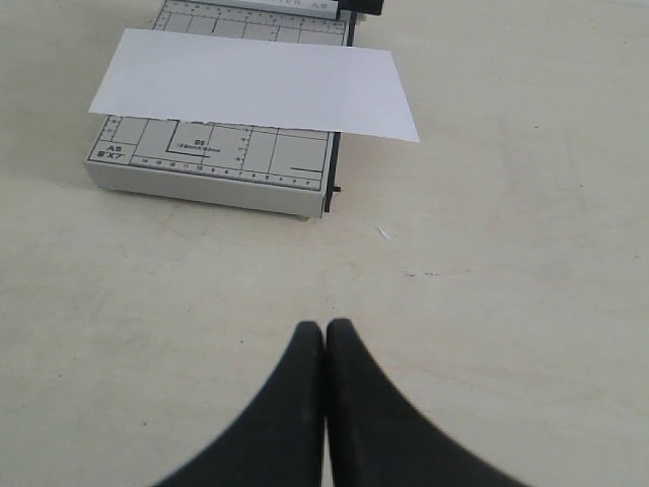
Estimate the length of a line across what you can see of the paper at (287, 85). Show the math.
True size ≈ 25.0 cm
Opposite edges: (108, 70), (405, 96)
Size in pixels = √((405 − 108)² + (96 − 70)²) = 298 px
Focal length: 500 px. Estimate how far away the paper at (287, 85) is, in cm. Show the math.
Distance from the camera = focal length × true size / size in pixels = 500 × 25.0 / 298 = 41.9 cm
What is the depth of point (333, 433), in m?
0.100
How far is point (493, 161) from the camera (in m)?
0.437
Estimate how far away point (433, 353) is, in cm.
34.0
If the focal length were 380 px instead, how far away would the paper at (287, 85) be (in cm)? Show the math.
Distance from the camera = focal length × true size / size in pixels = 380 × 25.0 / 298 = 31.9 cm
